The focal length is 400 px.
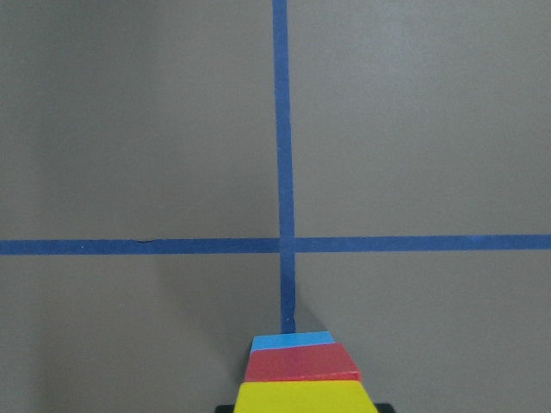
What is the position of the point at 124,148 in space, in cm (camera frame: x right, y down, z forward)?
(-10.2, -4.0, 27.0)

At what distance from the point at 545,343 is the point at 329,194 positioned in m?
0.173

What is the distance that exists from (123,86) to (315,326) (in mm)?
207

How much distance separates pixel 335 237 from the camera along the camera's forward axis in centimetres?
26.7

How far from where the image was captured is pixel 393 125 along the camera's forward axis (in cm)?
26.9

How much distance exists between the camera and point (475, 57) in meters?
0.270

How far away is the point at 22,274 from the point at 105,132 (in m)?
0.111

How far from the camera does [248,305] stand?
0.870 feet

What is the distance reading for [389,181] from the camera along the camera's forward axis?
0.268 meters

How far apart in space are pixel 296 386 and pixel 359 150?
15.7 cm

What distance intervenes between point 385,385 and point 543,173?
0.176 m

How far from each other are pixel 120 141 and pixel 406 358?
239mm

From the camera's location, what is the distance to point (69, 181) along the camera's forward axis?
0.885 feet

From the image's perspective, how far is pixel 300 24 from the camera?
27.2 cm

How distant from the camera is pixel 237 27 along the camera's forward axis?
27.3cm

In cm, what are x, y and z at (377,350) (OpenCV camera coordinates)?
(6.7, 9.4, 26.3)

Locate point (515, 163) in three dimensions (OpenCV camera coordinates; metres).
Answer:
(0.161, -0.030, 0.267)

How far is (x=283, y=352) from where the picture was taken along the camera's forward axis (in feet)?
0.722
